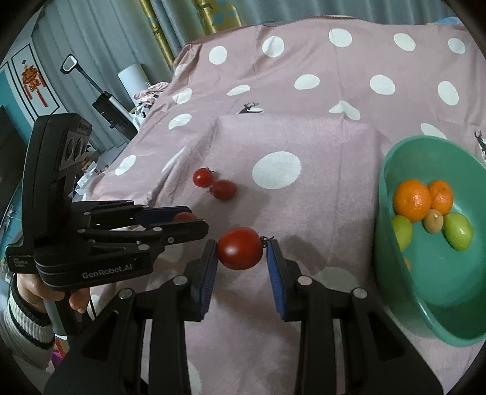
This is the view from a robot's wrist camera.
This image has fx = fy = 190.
If every pixel's x is replaced by the image width minus x, which side of the white cylinder at [132, 77] does the small dark red fruit at [240, 249] land on, right or left?
Answer: left
If this were one lens of a stereo pair, which would show the smaller disparity between left and right images: the white cylinder at [132, 77] or the small dark red fruit at [240, 249]?
Answer: the white cylinder
If this were one lens of a stereo pair, which would show the smaller disparity between left and right images: the white cylinder at [132, 77] or the small dark red fruit at [240, 249]?
Answer: the white cylinder
Poking the white cylinder at [132, 77] so it moves away from the image's vertical centre line: right or left side?
Answer: right
